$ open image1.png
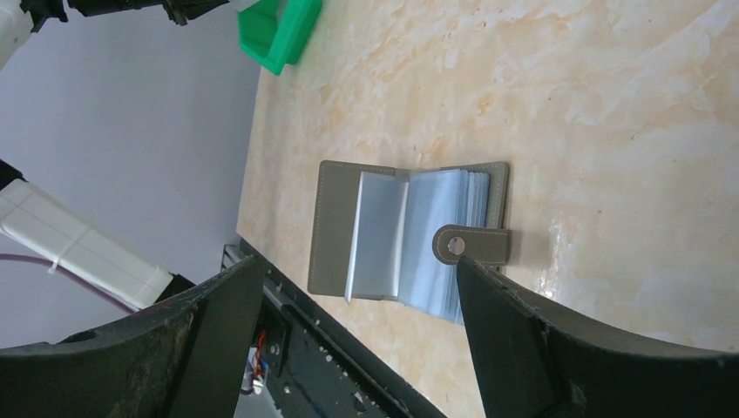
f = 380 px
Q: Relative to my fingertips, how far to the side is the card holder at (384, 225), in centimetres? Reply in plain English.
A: Probably 1.5 cm to the right.
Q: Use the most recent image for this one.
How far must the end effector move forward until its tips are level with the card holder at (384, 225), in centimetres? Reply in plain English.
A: 9.7 cm ahead.
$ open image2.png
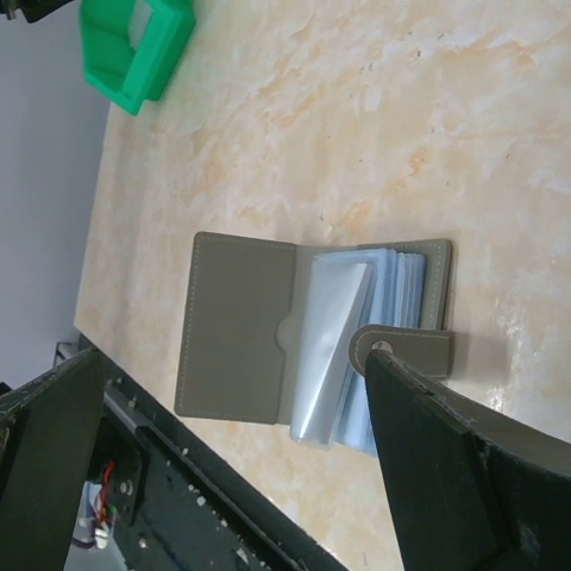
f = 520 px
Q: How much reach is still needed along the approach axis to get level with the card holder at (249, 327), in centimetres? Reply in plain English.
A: About 9.2 cm.
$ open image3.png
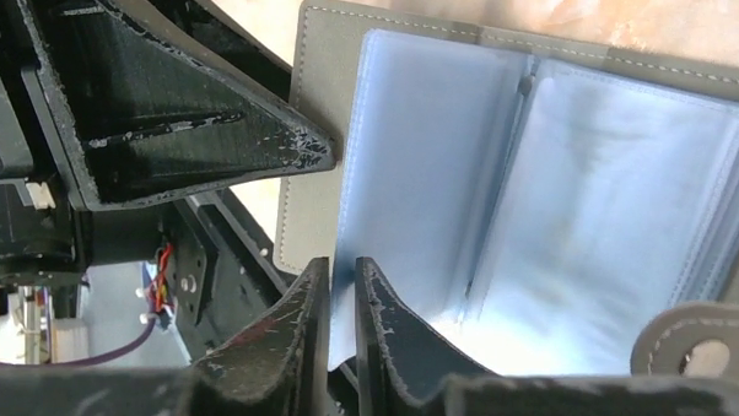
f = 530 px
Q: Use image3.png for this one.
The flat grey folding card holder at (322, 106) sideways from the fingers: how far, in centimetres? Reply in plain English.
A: Around 0.7 cm to the left.
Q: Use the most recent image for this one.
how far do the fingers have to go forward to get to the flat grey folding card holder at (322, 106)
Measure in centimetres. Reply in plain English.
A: 4.7 cm or so.
